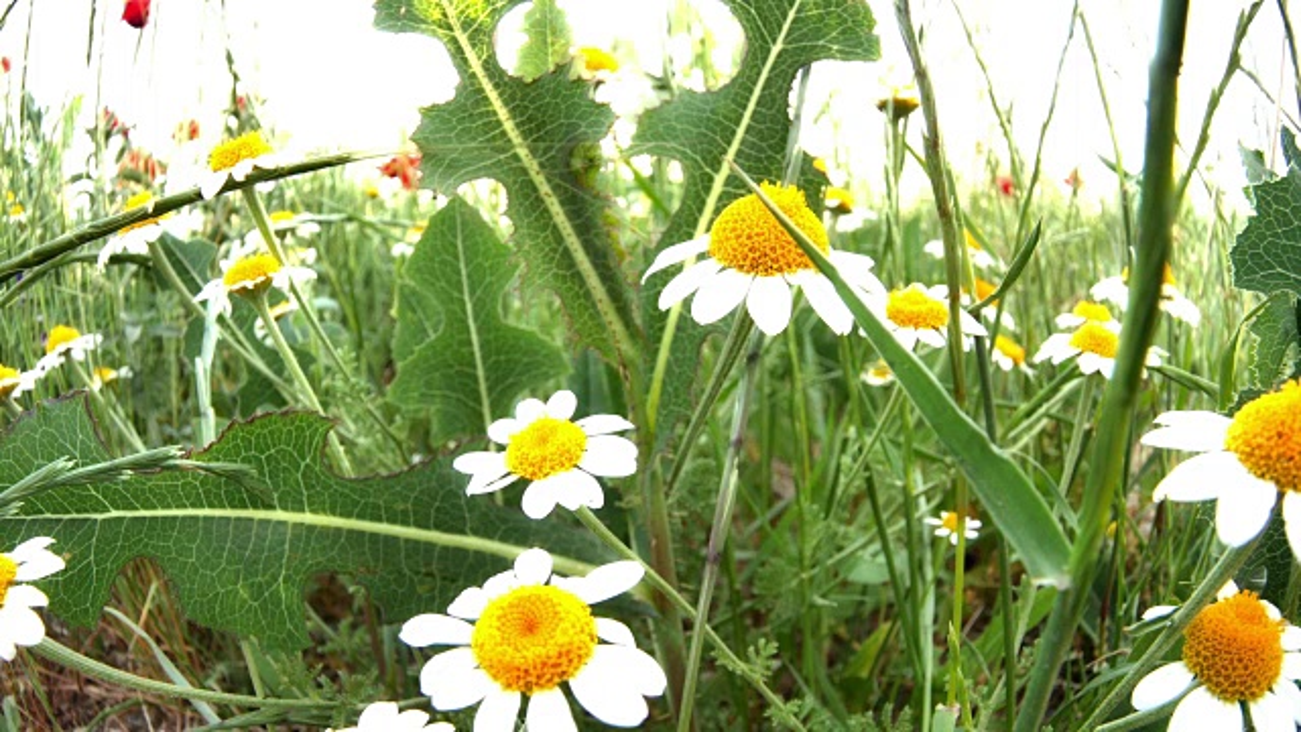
real length of the chamomile flower at pixel <763, 267>? Answer in inches. Use a full sentence.
Based on the photo, the length of the chamomile flower at pixel <763, 267> is estimated at 1.0 inches.
Please tell me the depth of the green leaf at pixel <462, 330> as seen from the camera. Answer in inches. Use a full sentence.
From the lens, the green leaf at pixel <462, 330> is about 10.2 inches away.
Ignore everything else; how wide is the yellow flower disc at pixel <533, 639>? Answer in inches. Use a full sentence.
Side to side, the width of the yellow flower disc at pixel <533, 639> is about 0.5 inches.
The green leaf at pixel <462, 330> width? Answer in inches. Use a full sentence.
Side to side, the width of the green leaf at pixel <462, 330> is about 1.0 inches.
I'd like the distance from the camera to the yellow flower disc at pixel <533, 639>. Answer in inches. Use a full sentence.
In this image, the depth of the yellow flower disc at pixel <533, 639> is roughly 6.6 inches.
Depth reading at the chamomile flower at pixel <763, 267>? Answer in inches. Use a full sentence.
The chamomile flower at pixel <763, 267> has a depth from the camera of 7.3 inches.
